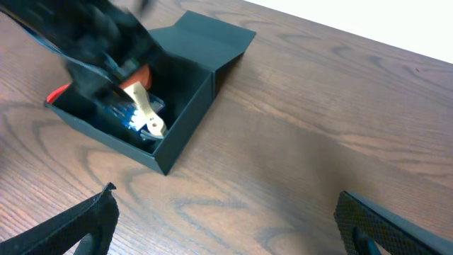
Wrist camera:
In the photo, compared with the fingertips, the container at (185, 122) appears higher.
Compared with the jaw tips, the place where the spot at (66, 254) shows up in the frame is lower.
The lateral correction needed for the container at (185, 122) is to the left.
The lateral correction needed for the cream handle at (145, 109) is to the left.
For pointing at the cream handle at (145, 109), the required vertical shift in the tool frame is down.
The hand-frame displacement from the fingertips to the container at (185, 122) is 0.065 m to the left, 0.079 m down and 0.271 m forward.
